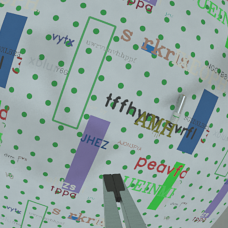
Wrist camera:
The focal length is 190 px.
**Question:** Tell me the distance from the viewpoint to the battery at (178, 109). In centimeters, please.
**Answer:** Approximately 27.2 centimeters.

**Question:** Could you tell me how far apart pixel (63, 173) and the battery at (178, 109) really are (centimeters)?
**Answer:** Roughly 20.6 centimeters.

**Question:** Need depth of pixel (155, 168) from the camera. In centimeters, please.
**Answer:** It's about 30.6 centimeters away.

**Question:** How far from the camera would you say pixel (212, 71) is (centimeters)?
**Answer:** 27.5 centimeters.

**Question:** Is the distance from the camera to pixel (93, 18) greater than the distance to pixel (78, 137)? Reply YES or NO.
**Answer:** NO

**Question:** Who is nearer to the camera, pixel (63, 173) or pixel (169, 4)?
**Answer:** Going with pixel (169, 4).

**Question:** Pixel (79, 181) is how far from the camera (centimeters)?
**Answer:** About 29.4 centimeters from the camera.

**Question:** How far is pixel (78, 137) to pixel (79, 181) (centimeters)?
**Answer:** My estimate is 7.9 centimeters.

